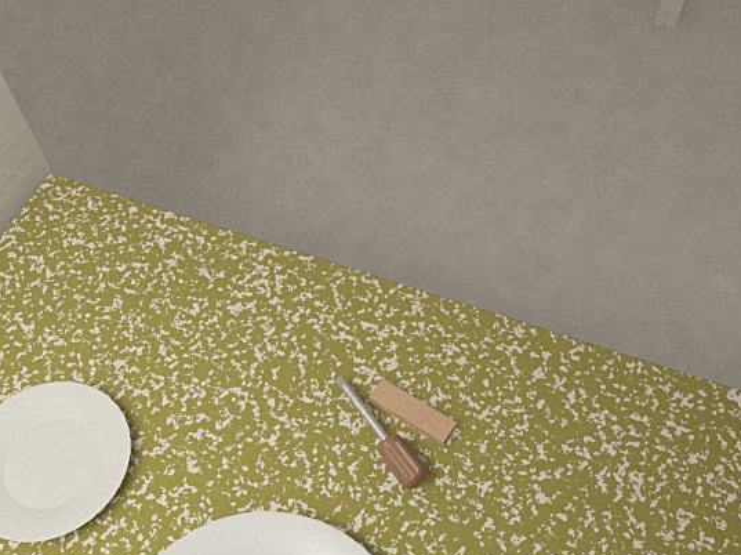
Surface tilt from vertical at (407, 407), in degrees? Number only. 90
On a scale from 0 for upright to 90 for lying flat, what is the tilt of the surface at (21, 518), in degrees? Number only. 68
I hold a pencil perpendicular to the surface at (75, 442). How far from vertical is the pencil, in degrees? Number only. 0
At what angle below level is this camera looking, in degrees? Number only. 55
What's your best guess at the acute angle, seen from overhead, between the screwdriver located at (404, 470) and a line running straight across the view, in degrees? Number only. 55
